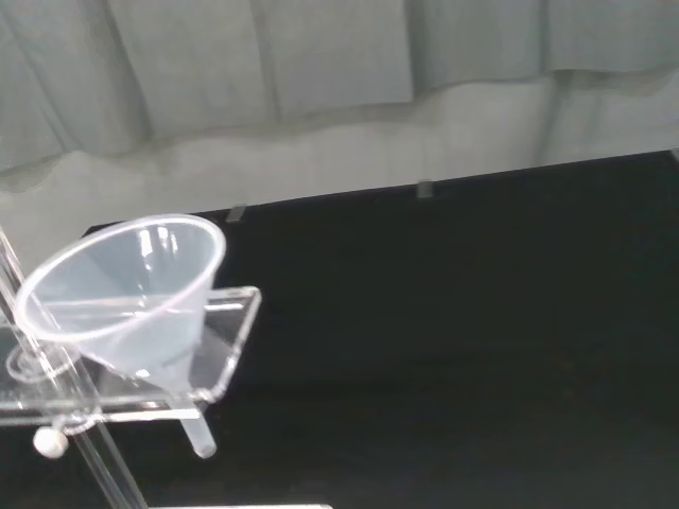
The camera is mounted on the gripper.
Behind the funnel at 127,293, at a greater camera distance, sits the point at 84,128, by 81 centimeters.
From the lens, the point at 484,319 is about 57 centimeters away.
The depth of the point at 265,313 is 64 centimeters.
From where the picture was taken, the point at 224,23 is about 102 centimeters away.
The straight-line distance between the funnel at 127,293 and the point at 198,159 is 88 centimeters.
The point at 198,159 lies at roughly 116 centimeters from the camera.
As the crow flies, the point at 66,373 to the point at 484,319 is 37 centimeters.
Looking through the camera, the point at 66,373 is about 29 centimeters away.
